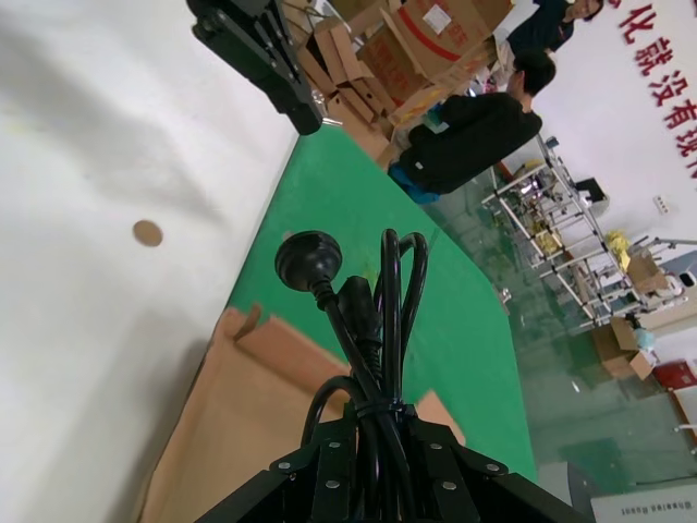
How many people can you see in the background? You can see two people.
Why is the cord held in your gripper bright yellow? It isn't yellow; it's black.
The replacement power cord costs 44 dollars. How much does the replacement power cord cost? 44 dollars
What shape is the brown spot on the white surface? The brown spot is round.
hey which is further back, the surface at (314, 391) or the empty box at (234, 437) The surface at (314, 391)
